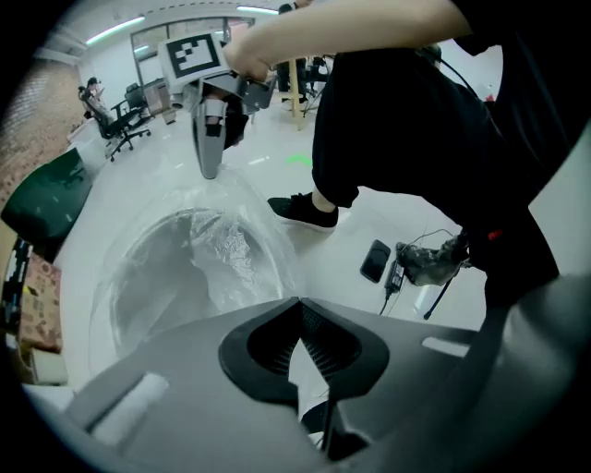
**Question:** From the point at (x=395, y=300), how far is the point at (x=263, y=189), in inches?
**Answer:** 28.3 inches

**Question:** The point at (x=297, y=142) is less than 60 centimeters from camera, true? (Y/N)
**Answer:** N

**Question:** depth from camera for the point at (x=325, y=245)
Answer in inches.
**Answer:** 20.0 inches

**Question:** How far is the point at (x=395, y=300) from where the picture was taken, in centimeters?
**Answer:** 41.0 centimeters

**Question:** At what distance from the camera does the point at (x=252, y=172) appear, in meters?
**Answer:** 0.709 meters

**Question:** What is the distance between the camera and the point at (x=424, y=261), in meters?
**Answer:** 0.363 meters

